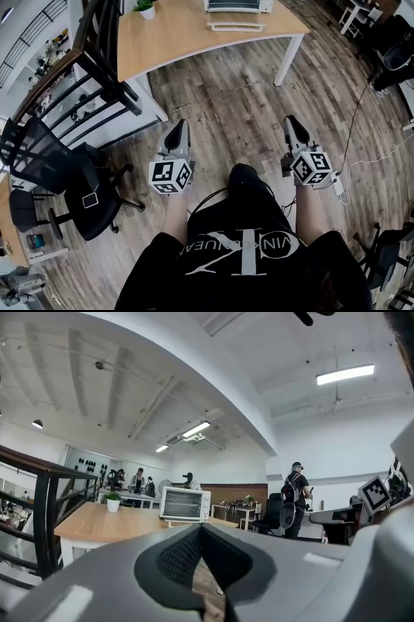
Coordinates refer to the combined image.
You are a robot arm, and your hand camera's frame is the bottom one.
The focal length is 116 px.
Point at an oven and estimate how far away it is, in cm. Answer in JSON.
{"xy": [186, 503], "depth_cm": 98.3}
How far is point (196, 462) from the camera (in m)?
5.78
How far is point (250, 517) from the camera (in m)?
2.90
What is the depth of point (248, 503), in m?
3.14
